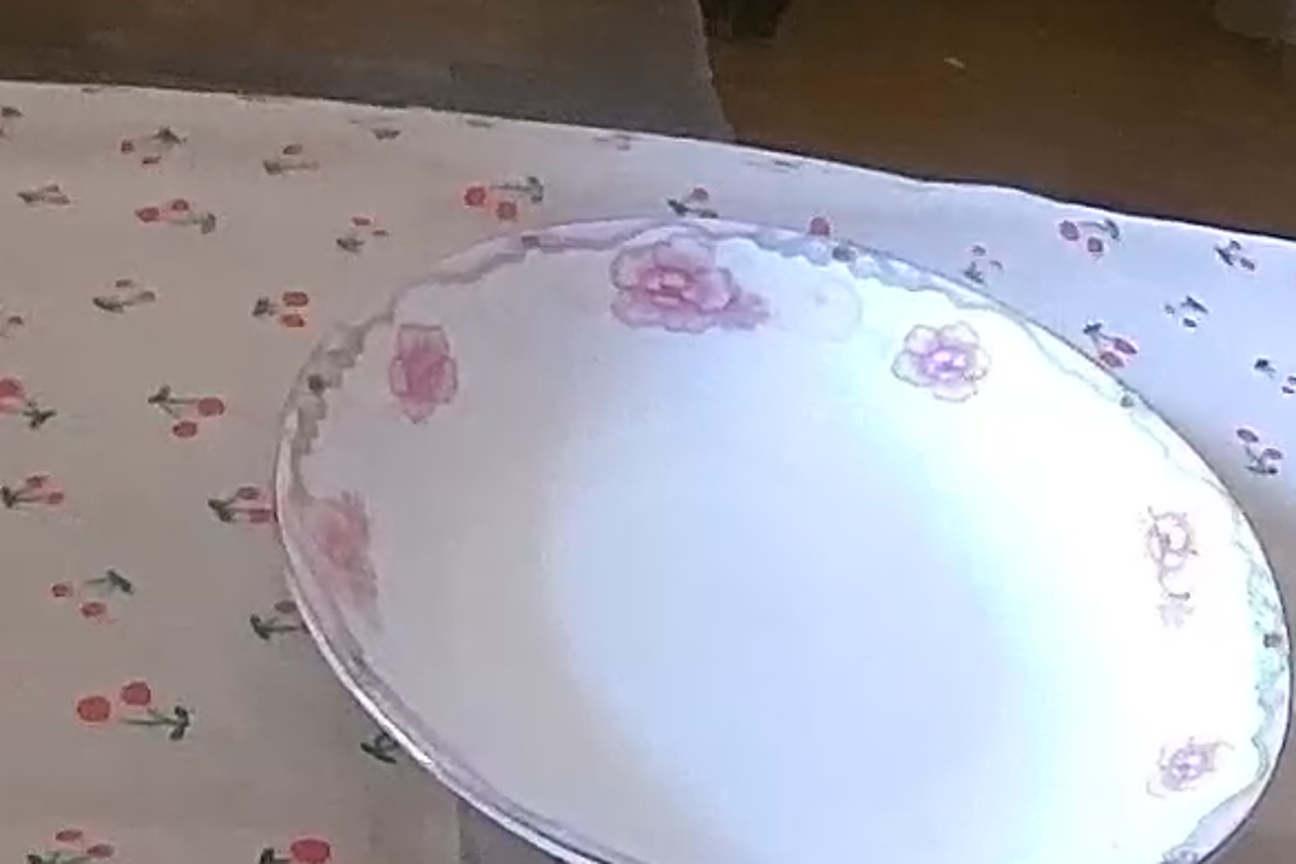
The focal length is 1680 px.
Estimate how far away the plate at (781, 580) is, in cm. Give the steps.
Real span: about 17.8 cm
Opposite edges: (285, 412), (1279, 750)
Span in the image = sqrt((1279 - 285)^2 + (750 - 412)^2) = 1050 px
Distance from the camera = focal length * real span / span in the image = 1680 * 17.8 / 1050 = 28.5 cm
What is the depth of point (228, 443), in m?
0.314
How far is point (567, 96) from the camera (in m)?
0.448
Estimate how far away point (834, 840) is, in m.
0.272
